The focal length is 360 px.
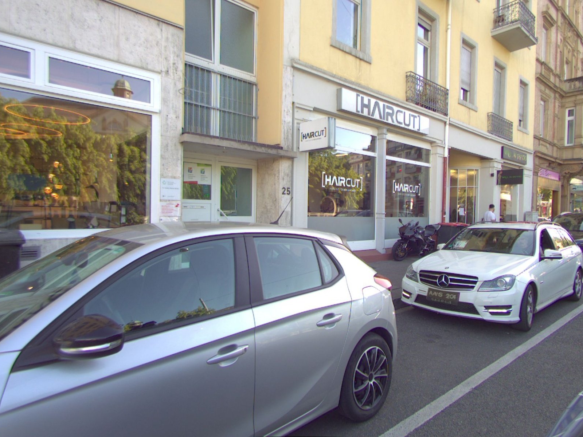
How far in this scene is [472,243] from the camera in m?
7.12

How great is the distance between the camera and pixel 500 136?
1473 centimetres

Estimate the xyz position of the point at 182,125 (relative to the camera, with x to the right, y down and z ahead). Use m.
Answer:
(-1.89, -1.56, 6.31)

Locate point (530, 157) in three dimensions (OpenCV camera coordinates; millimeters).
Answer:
(11740, -2877, 17467)

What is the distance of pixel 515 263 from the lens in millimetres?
4951

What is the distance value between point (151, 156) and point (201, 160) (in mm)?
1615

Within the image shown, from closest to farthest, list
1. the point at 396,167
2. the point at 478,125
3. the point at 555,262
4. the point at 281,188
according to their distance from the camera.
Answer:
the point at 555,262
the point at 281,188
the point at 478,125
the point at 396,167

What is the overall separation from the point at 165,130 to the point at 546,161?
20.3 metres

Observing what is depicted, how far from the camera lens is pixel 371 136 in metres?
10.1

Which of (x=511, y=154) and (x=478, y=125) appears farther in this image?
(x=511, y=154)

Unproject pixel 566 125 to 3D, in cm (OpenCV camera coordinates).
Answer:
(1605, -524, 2067)

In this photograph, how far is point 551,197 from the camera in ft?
69.4

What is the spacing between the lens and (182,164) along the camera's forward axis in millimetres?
6301

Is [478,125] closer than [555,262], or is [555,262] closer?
[555,262]

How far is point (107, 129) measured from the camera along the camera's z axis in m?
9.01

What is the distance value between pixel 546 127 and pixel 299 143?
18.1 meters

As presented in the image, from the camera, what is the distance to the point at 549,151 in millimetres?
18564

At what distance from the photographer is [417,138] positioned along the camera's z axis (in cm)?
1137

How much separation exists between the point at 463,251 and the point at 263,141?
13.4 feet

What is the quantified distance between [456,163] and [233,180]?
10.6m

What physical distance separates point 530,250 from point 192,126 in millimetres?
5929

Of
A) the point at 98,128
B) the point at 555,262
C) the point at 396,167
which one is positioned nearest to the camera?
the point at 555,262

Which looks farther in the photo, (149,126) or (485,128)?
(485,128)
